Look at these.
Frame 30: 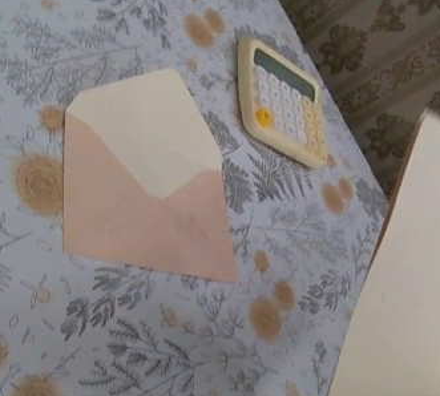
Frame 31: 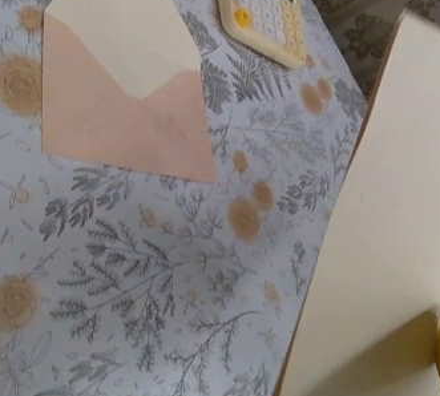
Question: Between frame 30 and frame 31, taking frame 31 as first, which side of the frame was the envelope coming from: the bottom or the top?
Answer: the top

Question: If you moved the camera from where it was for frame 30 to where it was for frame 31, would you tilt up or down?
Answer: down

